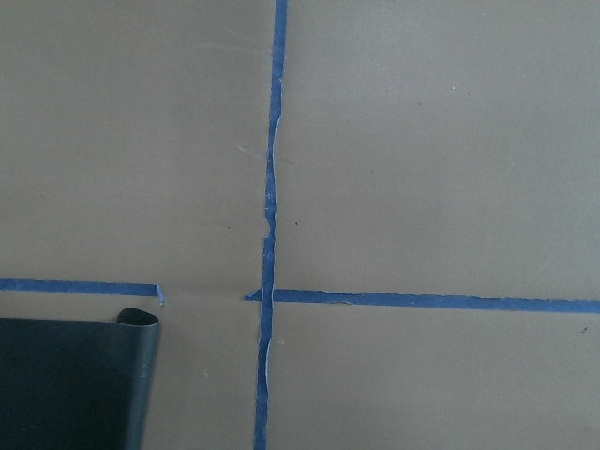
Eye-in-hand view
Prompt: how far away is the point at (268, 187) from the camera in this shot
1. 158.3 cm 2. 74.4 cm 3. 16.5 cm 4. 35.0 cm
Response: 4. 35.0 cm

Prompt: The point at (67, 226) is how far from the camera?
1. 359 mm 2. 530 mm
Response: 1. 359 mm

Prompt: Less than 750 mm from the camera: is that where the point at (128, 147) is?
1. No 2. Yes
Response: 2. Yes

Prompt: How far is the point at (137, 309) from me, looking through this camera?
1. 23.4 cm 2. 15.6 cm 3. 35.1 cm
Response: 3. 35.1 cm

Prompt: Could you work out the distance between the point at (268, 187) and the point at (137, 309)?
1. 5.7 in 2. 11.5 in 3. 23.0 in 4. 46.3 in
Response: 1. 5.7 in

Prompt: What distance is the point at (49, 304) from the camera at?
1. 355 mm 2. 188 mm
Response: 1. 355 mm

